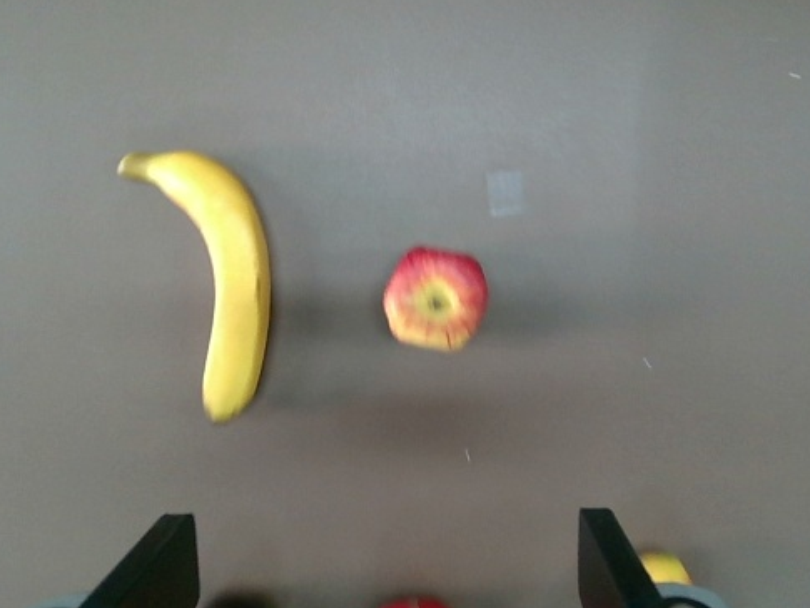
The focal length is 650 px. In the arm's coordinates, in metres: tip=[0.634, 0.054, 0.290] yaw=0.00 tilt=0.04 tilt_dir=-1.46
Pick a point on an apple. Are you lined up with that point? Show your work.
Apple: pixel (436, 298)
Where the gripper would land: (415, 332)
Offset right in the picture ≈ 0.014 m
Offset up in the picture ≈ 0.021 m
Picture right, in the arm's axes = (cos(yaw), sin(yaw)) = (cos(0.00), sin(0.00)) = (1.000, 0.000)
Picture up, in the arm's axes = (-sin(yaw), cos(yaw)) = (0.000, 1.000)
Move = offset right × picture right + offset up × picture up = 0.014 × (1.000, 0.000) + 0.021 × (0.000, 1.000) = (0.014, 0.021) m
Target = tip + move = (0.634, 0.054) + (0.014, 0.021) = (0.648, 0.075) m
Distance to move = √(0.014² + 0.021²) = 0.025 m
Lined up (within 0.02 m)? 0.025 ≥ 0.02, so no
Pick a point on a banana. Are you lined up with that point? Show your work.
Banana: pixel (237, 283)
Where the gripper would land: (415, 332)
Offset right in the picture ≈ -0.115 m
Offset up in the picture ≈ 0.031 m
Picture right, in the arm's axes = (cos(yaw), sin(yaw)) = (cos(0.00), sin(0.00)) = (1.000, 0.000)
Picture up, in the arm's axes = (-sin(yaw), cos(yaw)) = (0.000, 1.000)
Move = offset right × picture right + offset up × picture up = -0.115 × (1.000, 0.000) + 0.031 × (0.000, 1.000) = (-0.115, 0.031) m
Target = tip + move = (0.634, 0.054) + (-0.115, 0.031) = (0.519, 0.085) m
Distance to move = √((-0.115)² + 0.031²) = 0.119 m
Lined up (within 0.02 m)? 0.119 ≥ 0.02, so no
